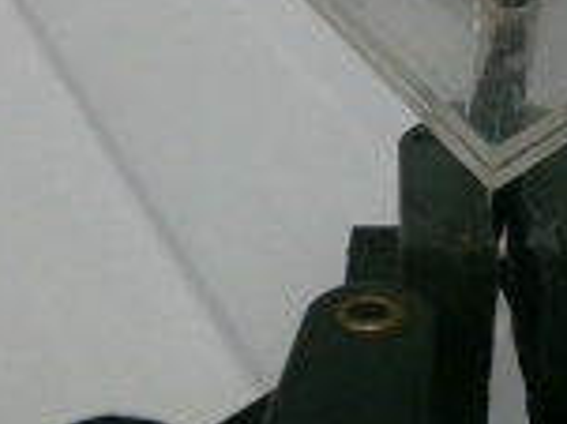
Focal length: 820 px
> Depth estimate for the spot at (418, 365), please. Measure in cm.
about 6.3 cm
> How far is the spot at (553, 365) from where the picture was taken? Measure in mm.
about 72 mm
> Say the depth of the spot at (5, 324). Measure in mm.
about 155 mm
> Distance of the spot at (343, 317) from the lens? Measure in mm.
about 69 mm
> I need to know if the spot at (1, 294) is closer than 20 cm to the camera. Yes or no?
yes
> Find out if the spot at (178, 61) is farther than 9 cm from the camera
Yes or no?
yes
